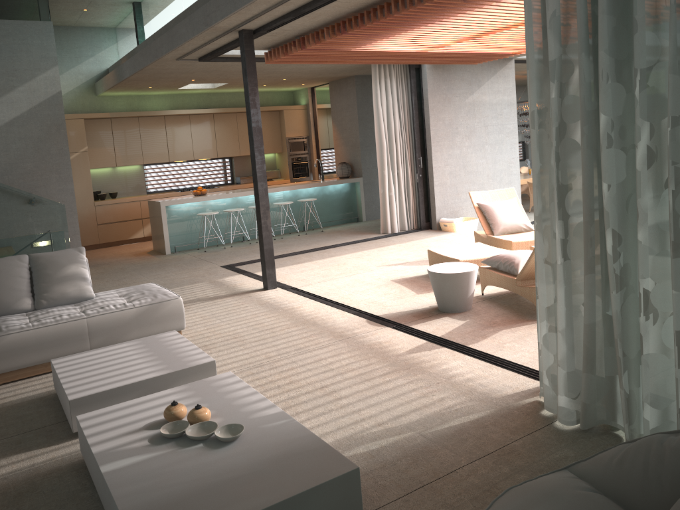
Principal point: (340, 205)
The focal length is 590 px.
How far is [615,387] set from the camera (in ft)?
9.98

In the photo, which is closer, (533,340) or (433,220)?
(533,340)

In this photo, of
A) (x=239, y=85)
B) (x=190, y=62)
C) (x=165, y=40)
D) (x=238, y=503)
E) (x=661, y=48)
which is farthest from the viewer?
(x=239, y=85)

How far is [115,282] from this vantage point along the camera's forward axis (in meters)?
7.94

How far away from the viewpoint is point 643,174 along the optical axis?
8.74 ft

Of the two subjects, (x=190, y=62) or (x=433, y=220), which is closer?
(x=190, y=62)

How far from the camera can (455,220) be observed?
9.91 metres

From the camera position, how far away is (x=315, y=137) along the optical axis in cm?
1352

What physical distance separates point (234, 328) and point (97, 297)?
127 centimetres

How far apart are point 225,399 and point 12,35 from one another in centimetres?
758

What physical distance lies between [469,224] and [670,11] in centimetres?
768

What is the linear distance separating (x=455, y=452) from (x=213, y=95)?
11.2 m

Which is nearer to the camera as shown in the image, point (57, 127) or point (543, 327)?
point (543, 327)

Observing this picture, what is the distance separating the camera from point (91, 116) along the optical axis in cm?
1106

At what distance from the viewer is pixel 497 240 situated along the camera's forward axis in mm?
7419

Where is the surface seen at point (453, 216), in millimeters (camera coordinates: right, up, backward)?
(2025, -185, -10437)

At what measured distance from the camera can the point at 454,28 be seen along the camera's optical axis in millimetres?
6492

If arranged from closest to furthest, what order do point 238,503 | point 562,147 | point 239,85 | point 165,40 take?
point 238,503 → point 562,147 → point 165,40 → point 239,85

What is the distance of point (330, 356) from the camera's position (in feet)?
14.7

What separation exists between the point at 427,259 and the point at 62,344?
15.3 ft

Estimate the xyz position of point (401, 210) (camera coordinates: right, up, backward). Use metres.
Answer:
(1.08, -0.08, -10.30)

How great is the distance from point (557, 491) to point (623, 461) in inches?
9.6

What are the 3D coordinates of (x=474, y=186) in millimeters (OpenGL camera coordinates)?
(2445, 342, -10671)
